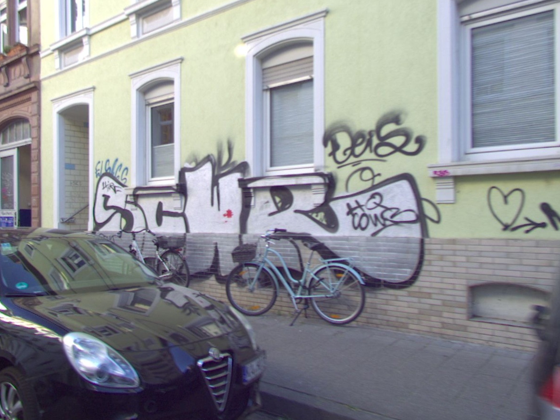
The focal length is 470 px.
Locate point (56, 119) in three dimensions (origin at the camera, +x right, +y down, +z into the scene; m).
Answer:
(-4.91, -1.94, 9.92)

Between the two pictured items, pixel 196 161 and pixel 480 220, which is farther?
pixel 196 161

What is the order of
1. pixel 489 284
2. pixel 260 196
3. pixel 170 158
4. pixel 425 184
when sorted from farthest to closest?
pixel 170 158 → pixel 260 196 → pixel 425 184 → pixel 489 284

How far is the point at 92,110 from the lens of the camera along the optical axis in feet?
30.1

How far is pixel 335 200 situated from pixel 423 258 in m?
1.28

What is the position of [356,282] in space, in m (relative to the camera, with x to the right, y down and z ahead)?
(0.90, 0.84, 5.81)

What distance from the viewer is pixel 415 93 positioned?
5557mm

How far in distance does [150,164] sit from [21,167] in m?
6.48

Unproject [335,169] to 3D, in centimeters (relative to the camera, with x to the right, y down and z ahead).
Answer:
(69, -49, 611)

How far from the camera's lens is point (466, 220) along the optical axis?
17.2 feet

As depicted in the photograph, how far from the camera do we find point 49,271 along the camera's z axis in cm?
530

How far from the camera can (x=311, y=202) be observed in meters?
6.29

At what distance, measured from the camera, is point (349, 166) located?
19.6 ft

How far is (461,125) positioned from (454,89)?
1.25 feet

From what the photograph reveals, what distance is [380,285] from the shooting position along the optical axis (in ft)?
18.7

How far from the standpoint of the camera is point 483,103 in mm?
5476

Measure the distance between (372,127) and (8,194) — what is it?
35.9 feet

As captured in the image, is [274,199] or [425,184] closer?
[425,184]

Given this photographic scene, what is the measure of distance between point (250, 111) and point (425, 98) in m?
2.50

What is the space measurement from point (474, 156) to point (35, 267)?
16.5 ft

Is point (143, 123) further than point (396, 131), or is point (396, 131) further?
point (143, 123)

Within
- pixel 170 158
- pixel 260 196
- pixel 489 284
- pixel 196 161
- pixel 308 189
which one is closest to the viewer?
pixel 489 284

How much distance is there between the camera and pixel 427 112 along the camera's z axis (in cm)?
548
